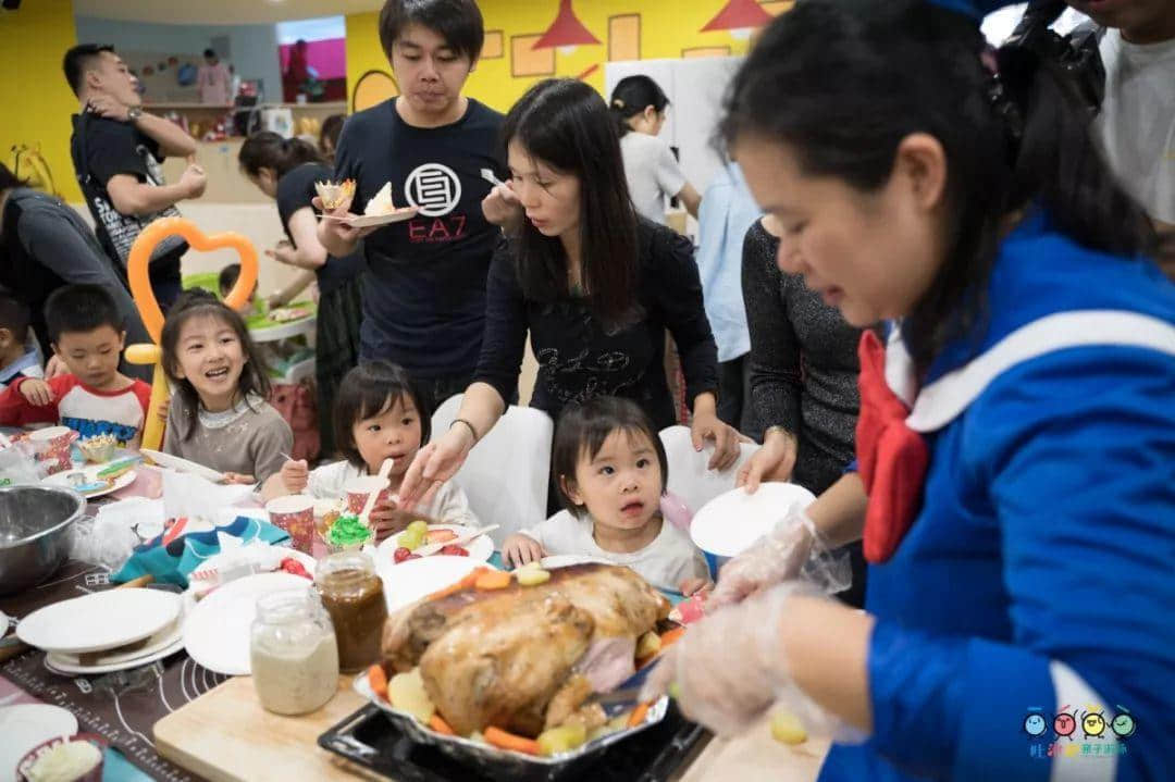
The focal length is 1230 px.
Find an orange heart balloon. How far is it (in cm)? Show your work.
Location: (155, 309)
Edge pixels: (143, 445), (196, 226)
Size in the image = sqrt((196 - 143)**2 + (445 - 226)**2) = 225 px
Real size ~ 43.9 cm
Depth = focal length * real size / size in the image = 1230 * 43.9 / 225 = 240.0 cm
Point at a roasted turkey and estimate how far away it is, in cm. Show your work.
Location: (527, 646)
Edge pixels: (387, 667), (667, 613)
Size in the image = sqrt((667 - 387)**2 + (667 - 613)**2) = 285 px
Real size ~ 28.4 cm
Depth = focal length * real size / size in the image = 1230 * 28.4 / 285 = 122.6 cm
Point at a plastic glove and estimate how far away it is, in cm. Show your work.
Location: (739, 668)
Edge pixels: (662, 659), (856, 732)
Size in the image = sqrt((856 - 662)**2 + (732 - 659)**2) = 207 px
Real size ~ 16.3 cm
Depth = focal length * real size / size in the image = 1230 * 16.3 / 207 = 96.9 cm
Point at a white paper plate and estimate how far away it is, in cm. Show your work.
Location: (100, 620)
Edge pixels: (16, 634), (182, 605)
Size in the image = sqrt((182 - 16)**2 + (634 - 605)**2) = 169 px
Real size ~ 20.7 cm
Depth = focal length * real size / size in the image = 1230 * 20.7 / 169 = 150.7 cm
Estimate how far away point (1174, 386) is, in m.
0.841
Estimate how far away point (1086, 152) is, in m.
0.934
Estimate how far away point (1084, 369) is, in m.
0.846
